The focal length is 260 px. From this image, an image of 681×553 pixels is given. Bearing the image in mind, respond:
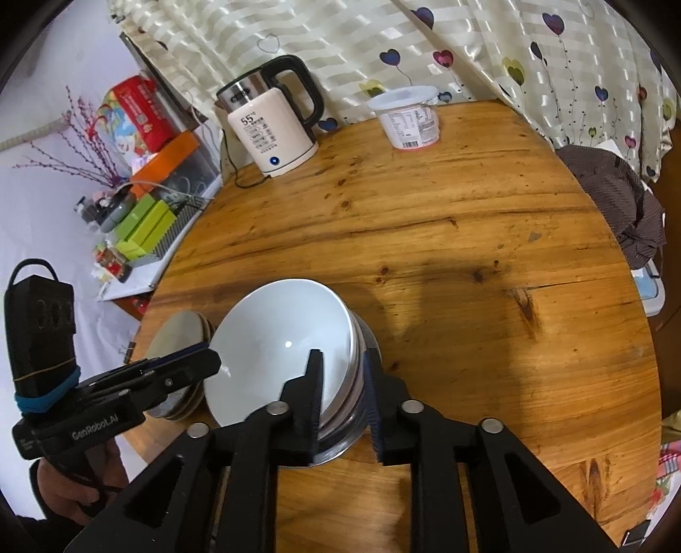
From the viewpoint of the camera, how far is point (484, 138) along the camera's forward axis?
12.64 inches

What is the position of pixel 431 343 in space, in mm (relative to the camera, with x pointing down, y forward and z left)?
(42, 193, -71)

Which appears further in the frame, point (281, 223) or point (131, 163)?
point (131, 163)

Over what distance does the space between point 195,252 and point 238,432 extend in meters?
0.503

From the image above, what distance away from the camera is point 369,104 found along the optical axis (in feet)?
1.119

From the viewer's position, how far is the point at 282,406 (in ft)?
0.259

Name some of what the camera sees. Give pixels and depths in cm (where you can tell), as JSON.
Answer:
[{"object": "steel bowl", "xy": [353, 438]}, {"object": "white bowl", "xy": [277, 340], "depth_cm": 18.2}, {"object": "cluttered shelf", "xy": [141, 204], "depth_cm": 55.0}]

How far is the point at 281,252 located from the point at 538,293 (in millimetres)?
302

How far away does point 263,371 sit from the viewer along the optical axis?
17.3 cm

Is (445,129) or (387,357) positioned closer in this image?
(387,357)

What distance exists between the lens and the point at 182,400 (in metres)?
0.223

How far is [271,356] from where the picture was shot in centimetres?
17.9

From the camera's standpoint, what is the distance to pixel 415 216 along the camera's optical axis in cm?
27.9

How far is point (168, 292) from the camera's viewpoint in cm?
44.0

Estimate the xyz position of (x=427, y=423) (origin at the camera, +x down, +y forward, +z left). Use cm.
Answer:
(4.1, 7.0, -2.7)

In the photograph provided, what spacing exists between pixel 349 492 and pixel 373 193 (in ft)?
1.110

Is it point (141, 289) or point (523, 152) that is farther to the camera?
point (141, 289)

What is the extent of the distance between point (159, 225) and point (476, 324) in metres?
0.767
